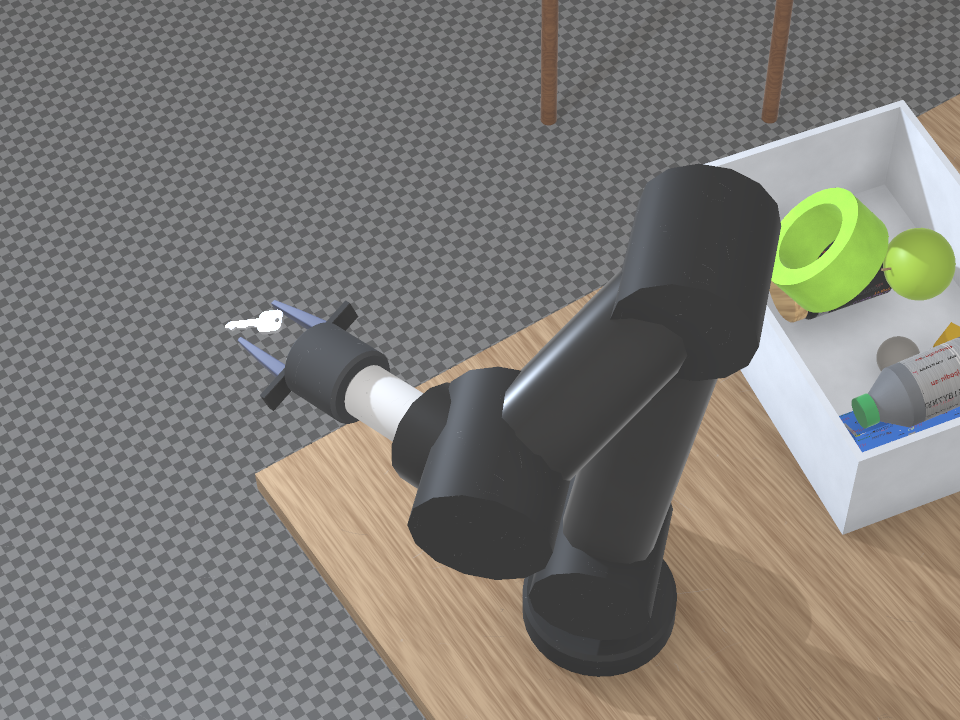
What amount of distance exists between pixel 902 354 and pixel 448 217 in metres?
1.518

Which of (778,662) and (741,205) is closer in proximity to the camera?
(741,205)

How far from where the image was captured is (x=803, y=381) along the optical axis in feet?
6.299

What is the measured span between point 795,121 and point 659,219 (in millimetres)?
2158

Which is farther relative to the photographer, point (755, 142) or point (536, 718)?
point (755, 142)

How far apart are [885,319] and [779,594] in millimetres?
347

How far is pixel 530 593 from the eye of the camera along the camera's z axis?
1.794 meters

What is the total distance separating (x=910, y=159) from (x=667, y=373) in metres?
0.753

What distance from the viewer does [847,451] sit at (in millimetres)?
1873

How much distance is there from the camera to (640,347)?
1.468 meters

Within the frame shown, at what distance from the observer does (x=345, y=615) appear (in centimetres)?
298.9

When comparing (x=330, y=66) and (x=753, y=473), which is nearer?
(x=753, y=473)

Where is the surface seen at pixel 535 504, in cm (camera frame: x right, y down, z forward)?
(3.9, 10.2, 146.0)

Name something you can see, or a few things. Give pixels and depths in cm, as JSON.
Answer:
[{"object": "key", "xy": [262, 323], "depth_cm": 166.8}]

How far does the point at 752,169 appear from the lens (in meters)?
2.104

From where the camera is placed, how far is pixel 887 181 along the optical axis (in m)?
2.207

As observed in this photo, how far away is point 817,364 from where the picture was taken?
207.0 cm

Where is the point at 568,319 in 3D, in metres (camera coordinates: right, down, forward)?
(0.090, -0.041, 2.115)
